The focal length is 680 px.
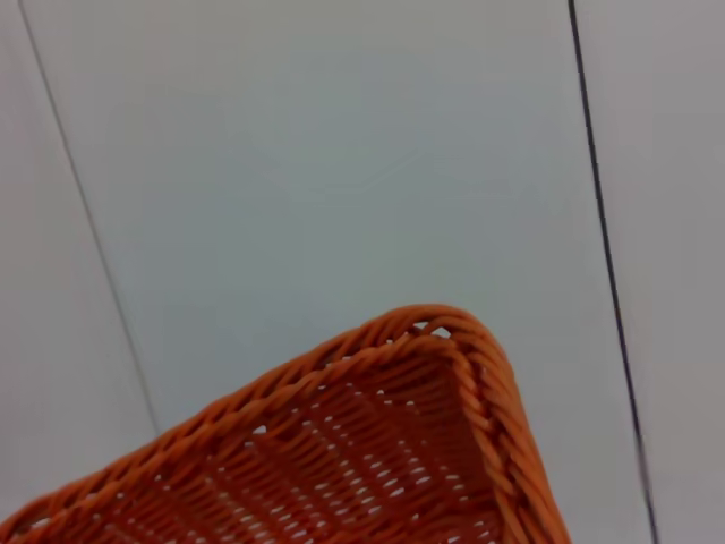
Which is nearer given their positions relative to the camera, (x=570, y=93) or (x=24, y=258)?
(x=570, y=93)

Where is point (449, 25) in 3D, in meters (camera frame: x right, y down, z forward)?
(0.048, -0.151, 0.421)

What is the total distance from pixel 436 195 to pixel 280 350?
0.18 meters

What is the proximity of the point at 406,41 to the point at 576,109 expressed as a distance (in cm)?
11.3

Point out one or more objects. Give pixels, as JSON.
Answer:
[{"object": "orange basket", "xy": [385, 452]}]

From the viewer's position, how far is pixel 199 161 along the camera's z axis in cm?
51.9

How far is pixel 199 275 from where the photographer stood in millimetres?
549

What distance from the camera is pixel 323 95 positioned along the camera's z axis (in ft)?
1.53

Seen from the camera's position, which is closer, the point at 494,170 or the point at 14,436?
the point at 494,170

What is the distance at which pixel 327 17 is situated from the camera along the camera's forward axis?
1.469 feet

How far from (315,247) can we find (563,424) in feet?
0.71

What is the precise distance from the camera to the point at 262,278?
20.91 inches

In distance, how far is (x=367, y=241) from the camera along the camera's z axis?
19.25 inches

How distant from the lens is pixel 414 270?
48.3cm

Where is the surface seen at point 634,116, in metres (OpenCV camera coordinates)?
(0.152, -0.091, 0.398)

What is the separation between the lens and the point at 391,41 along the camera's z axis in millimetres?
437

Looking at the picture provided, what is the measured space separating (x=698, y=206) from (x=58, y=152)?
47.0cm
